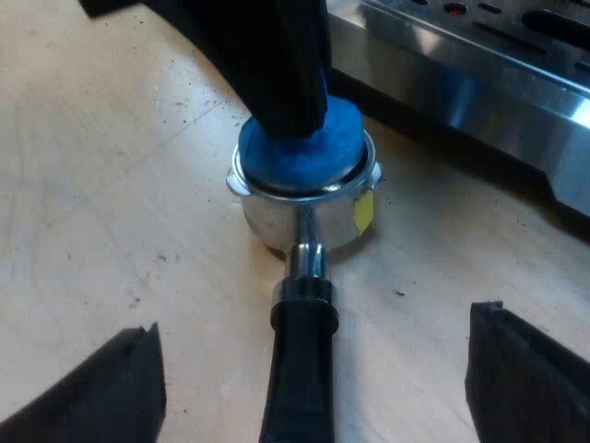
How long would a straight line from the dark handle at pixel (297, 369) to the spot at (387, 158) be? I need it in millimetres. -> 136 millimeters
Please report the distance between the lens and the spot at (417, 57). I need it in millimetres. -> 258 millimeters
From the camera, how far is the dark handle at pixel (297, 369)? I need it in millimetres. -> 189 millimeters
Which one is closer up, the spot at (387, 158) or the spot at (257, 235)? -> The spot at (257, 235)
